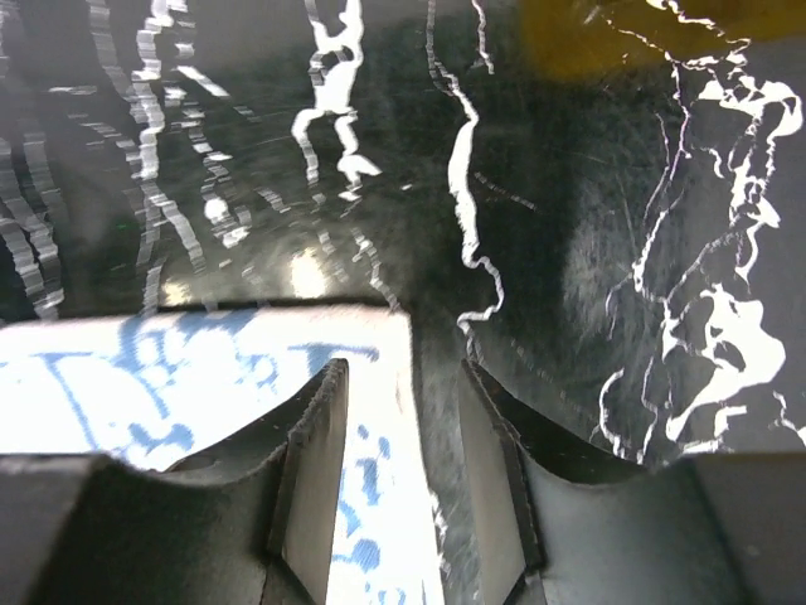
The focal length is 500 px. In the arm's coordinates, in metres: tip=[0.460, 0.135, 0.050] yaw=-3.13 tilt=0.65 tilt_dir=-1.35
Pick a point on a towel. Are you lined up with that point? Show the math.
Towel: pixel (146, 391)
Spot straight below the gripper: (420, 335)
Offset right in the picture ≈ -0.112 m
Offset up in the picture ≈ -0.026 m
Picture right, in the arm's axes = (cos(yaw), sin(yaw)) = (cos(-3.13), sin(-3.13)) = (-1.000, -0.012)
Picture up, in the arm's axes = (-sin(yaw), cos(yaw)) = (0.012, -1.000)
Move = offset right × picture right + offset up × picture up = -0.112 × (-1.000, -0.012) + (-0.026) × (0.012, -1.000) = (0.112, 0.027) m
Goal = tip + move = (0.460, 0.135) + (0.112, 0.027) = (0.572, 0.162) m
Length of the move = √(0.112² + 0.027²) = 0.115 m
Lined up (within 0.02 m)? 0.115 ≥ 0.02, so no
